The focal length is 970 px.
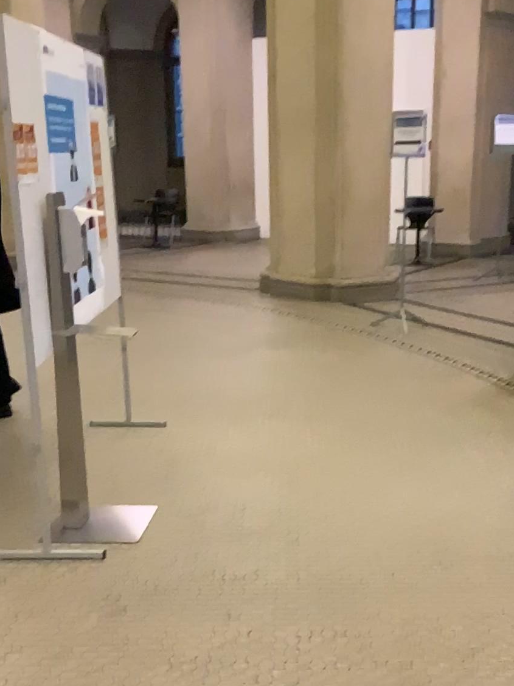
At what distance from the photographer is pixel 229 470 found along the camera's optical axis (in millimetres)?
4611

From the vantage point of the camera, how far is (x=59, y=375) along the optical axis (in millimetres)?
3834

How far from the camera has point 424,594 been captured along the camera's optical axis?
131 inches

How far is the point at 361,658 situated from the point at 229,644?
426 millimetres

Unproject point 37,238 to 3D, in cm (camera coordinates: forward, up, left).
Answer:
(382, 40, 84)

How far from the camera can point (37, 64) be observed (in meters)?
4.14

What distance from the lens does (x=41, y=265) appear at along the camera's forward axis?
12.5 ft

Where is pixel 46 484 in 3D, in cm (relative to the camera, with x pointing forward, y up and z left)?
(451, -66, 97)

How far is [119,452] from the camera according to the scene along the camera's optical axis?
4879mm

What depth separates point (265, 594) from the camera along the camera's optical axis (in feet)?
11.1

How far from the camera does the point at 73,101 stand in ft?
13.6

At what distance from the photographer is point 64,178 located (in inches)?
156

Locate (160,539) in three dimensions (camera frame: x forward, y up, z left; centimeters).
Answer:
(385, -79, 39)
